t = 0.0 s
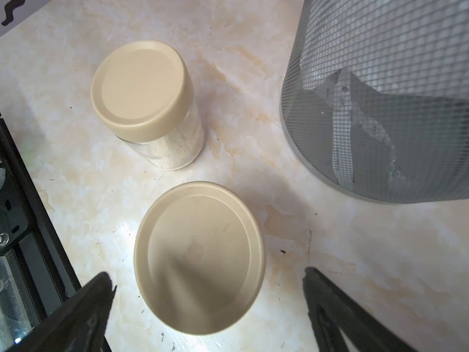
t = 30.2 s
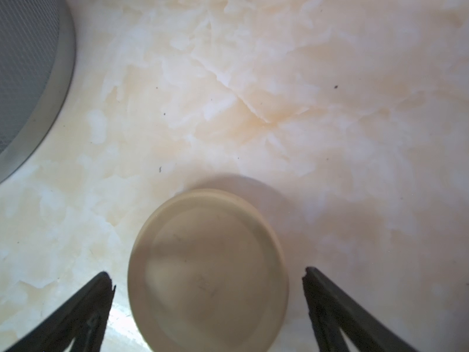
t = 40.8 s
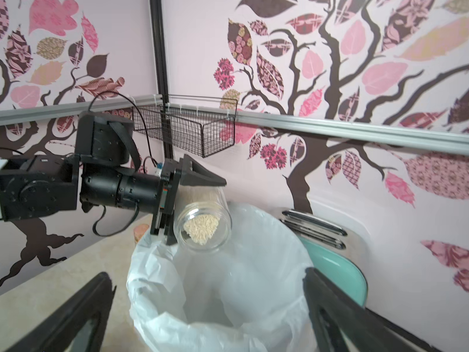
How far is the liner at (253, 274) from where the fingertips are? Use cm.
33.3 centimeters.
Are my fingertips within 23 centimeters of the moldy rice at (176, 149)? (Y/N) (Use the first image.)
Y.
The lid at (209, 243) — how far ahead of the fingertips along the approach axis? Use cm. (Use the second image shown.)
1.5 centimeters.
